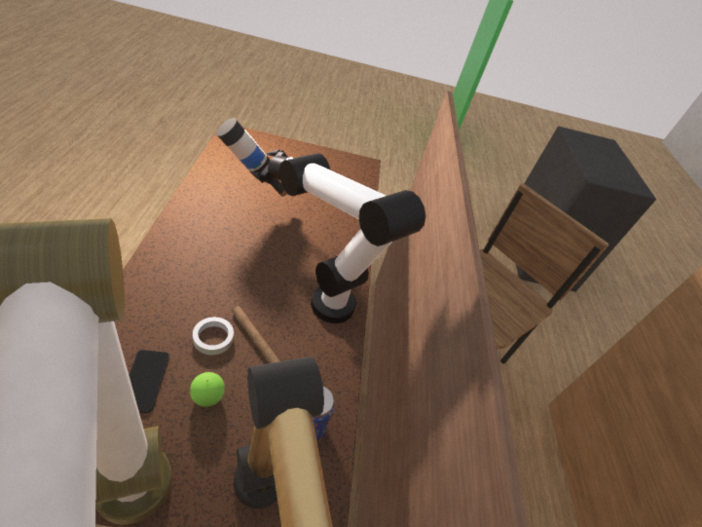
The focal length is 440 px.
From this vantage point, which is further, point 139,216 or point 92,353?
point 139,216

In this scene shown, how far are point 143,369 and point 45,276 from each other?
72.1cm

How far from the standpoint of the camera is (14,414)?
32.4 cm

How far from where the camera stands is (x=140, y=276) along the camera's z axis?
48.27 inches

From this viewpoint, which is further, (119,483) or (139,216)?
(139,216)

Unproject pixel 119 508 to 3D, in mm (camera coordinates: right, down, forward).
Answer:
(-430, 453, 806)

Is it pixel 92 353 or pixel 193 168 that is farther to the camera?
pixel 193 168

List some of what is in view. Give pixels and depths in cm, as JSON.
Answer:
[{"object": "phone", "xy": [147, 377], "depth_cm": 101.8}, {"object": "bottle", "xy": [246, 149], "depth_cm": 132.0}]

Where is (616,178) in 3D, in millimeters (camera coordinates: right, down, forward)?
(1415, -452, 2359)

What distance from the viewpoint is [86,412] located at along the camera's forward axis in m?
0.357

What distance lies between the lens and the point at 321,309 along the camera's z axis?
4.061 feet

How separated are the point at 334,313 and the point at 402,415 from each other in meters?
0.384

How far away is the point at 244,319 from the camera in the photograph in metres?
1.168

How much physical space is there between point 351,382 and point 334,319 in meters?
0.188

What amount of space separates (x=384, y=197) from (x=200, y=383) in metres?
0.579

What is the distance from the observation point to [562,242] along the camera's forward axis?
71.78 inches

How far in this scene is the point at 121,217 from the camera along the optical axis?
241.7cm

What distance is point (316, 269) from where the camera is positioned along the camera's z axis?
3.911 ft
